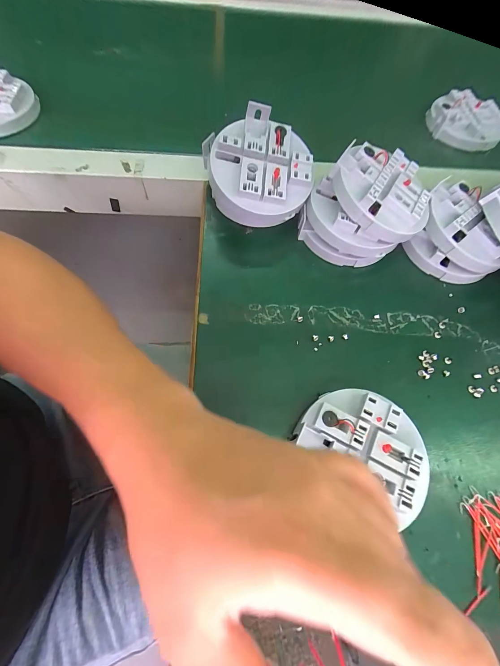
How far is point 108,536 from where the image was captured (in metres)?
0.306

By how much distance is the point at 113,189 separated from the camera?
353mm

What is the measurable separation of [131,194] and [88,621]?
17.52 inches

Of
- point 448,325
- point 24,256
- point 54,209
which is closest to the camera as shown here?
point 24,256

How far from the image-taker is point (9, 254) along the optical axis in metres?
0.205

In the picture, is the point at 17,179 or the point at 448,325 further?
the point at 17,179

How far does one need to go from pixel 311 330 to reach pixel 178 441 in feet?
0.594

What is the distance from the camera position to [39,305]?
0.202 m

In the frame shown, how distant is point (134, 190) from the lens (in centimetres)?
34.6

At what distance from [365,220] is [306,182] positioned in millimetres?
70

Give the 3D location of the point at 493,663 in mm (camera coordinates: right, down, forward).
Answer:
(70, 95, 85)

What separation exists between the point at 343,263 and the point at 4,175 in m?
0.393

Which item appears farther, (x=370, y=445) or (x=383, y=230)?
(x=383, y=230)

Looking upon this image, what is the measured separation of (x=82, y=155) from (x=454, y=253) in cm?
42.0

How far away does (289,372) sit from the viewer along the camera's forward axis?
0.279 metres

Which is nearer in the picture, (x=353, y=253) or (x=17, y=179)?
(x=353, y=253)

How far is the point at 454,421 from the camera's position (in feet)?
0.851

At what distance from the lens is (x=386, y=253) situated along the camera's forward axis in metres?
0.298

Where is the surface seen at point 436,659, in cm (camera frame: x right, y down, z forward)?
(5.2, 9.1, 8.3)

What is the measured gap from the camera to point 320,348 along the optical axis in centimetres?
27.6

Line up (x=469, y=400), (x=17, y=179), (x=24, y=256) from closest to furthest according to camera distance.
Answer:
(x=24, y=256) → (x=469, y=400) → (x=17, y=179)

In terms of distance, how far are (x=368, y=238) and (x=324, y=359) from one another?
0.125 m

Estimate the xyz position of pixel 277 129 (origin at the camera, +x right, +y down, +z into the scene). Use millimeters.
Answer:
(27, -199, 290)
